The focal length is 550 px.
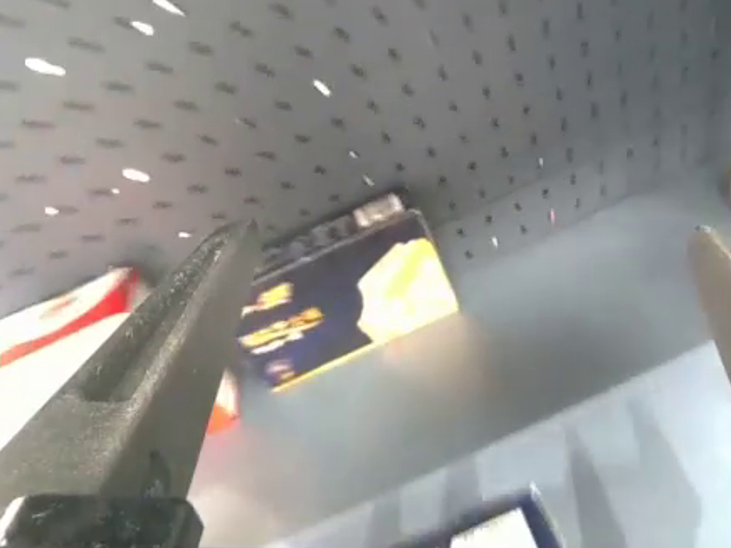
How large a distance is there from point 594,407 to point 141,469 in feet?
1.004

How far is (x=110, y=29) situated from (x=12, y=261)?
0.510 feet

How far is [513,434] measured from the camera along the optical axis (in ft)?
1.101

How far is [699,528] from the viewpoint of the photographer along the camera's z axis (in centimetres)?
25.9

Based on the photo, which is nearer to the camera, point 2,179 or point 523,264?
point 2,179

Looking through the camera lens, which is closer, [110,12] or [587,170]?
[110,12]

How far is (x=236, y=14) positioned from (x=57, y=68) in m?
0.090

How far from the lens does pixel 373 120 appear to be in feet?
1.117

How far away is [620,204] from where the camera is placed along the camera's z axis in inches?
16.85

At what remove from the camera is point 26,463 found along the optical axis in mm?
72

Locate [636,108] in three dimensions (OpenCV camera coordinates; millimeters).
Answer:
(197, -120, 377)

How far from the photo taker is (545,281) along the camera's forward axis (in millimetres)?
406

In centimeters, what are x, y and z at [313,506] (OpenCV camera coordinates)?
(-3.2, 14.8, 35.4)

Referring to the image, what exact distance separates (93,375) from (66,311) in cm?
29.8

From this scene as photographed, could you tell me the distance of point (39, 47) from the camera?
278 mm

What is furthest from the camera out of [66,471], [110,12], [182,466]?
[110,12]

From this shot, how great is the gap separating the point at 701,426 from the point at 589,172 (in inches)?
7.89

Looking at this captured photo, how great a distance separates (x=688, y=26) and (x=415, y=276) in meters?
0.250

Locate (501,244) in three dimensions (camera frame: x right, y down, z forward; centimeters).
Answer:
(11.0, -2.4, 42.9)

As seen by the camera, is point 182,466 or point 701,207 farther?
point 701,207

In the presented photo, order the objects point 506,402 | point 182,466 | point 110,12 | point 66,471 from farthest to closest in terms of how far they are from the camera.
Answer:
1. point 506,402
2. point 110,12
3. point 182,466
4. point 66,471

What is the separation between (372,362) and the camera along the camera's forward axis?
1.350ft

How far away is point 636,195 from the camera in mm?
428
